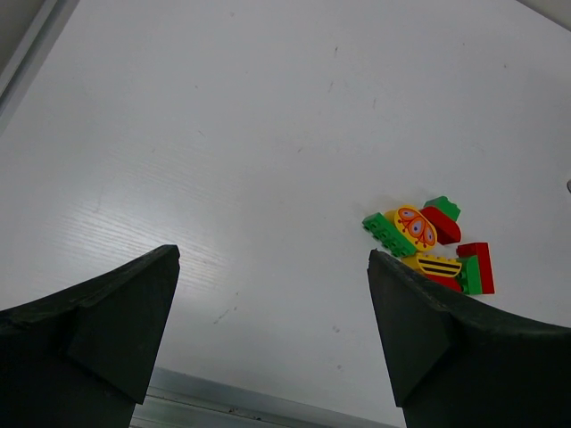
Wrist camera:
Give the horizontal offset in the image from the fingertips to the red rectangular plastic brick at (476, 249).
24.0 cm to the right, roughly.
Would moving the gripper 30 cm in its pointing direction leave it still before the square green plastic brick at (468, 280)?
no
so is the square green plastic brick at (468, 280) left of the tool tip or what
no
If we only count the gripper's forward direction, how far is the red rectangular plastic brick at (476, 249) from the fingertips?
About 16.2 cm.
